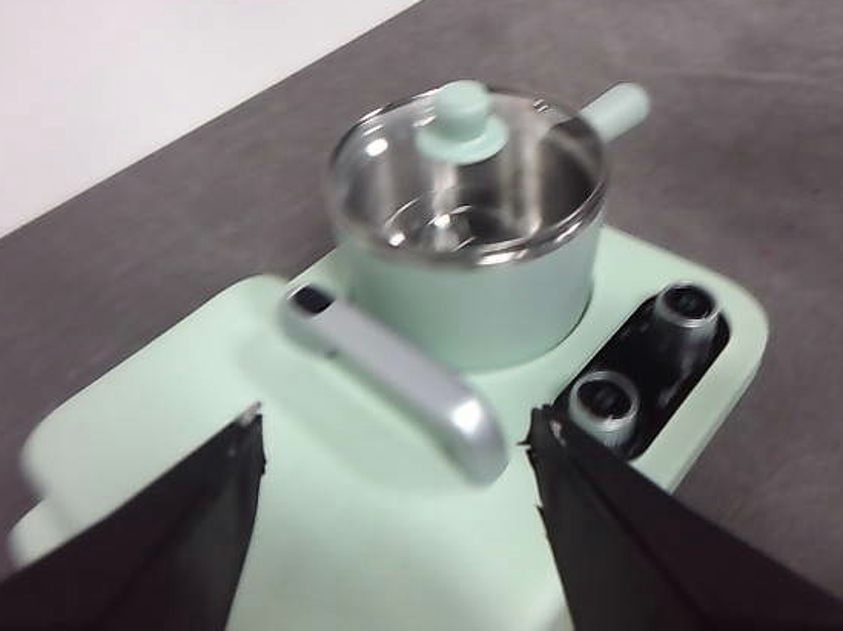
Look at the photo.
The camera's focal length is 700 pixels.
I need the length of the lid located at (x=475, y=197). Around 0.156 meters.
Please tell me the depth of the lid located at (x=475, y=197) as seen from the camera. Around 0.449 meters.
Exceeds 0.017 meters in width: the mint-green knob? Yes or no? Yes.
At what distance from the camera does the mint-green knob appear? Around 0.367 meters.
